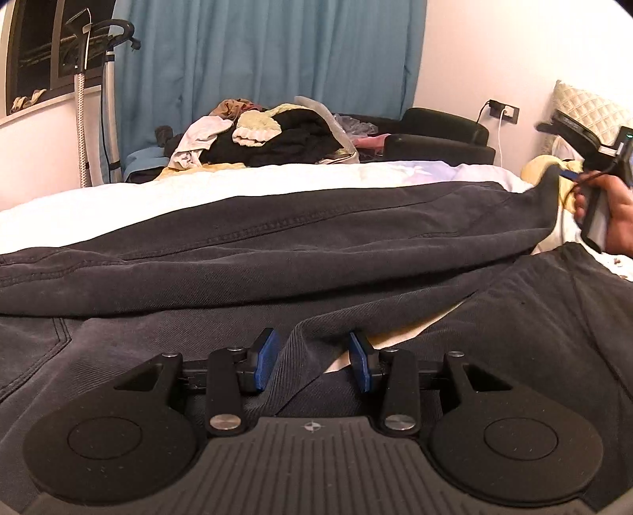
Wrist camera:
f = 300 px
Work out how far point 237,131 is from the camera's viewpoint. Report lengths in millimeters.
935 millimeters.

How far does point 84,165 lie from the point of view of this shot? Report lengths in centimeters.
About 83.7 centimeters.

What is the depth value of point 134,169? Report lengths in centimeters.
I'd say 94.8 centimeters.

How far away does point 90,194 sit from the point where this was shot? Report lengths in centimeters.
It's roughly 33.1 centimeters from the lens.

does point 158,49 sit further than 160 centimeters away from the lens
no

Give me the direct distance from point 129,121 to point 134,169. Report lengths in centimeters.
About 30.1 centimeters apart.

